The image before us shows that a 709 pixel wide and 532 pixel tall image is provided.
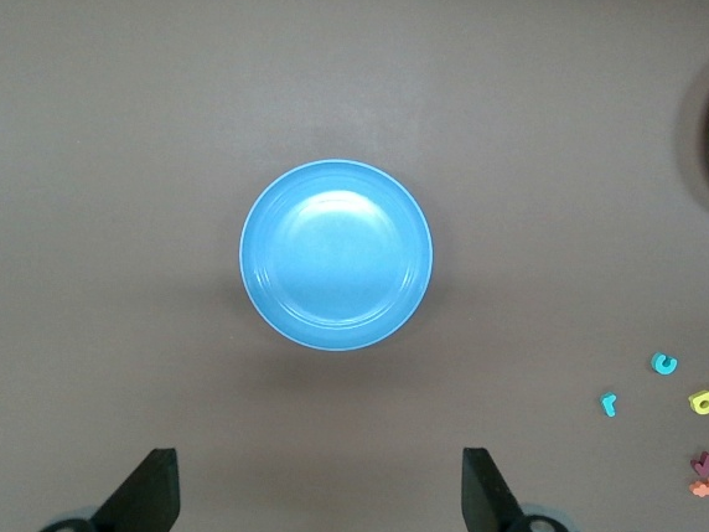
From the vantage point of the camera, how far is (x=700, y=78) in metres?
0.500

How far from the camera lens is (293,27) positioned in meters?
0.481

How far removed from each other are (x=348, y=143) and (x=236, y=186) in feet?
0.412

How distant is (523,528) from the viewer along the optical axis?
0.339ft

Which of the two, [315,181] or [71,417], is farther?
[71,417]

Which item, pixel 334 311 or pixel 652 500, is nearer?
pixel 334 311

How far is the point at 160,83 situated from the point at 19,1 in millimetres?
152

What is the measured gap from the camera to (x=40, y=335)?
518mm

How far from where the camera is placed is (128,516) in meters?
0.115

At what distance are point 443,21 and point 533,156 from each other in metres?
0.165

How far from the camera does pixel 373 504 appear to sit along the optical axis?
0.558m

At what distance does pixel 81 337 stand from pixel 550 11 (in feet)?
1.969

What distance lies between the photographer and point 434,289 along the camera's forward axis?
52.3 centimetres

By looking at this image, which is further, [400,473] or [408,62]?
[400,473]

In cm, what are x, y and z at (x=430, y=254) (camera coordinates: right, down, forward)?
(7.8, -1.1, 49.1)

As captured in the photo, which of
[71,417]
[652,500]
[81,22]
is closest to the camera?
[81,22]

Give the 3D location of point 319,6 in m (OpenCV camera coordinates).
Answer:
(-0.035, -0.257, 0.479)

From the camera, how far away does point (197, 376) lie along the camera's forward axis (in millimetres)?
530

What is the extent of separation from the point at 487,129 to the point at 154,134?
0.343 metres

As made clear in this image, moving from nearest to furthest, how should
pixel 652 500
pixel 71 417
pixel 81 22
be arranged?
pixel 81 22 → pixel 71 417 → pixel 652 500

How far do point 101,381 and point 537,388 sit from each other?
491 mm

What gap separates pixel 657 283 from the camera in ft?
1.740

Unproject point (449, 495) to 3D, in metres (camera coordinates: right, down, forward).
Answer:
(0.112, 0.271, 0.559)
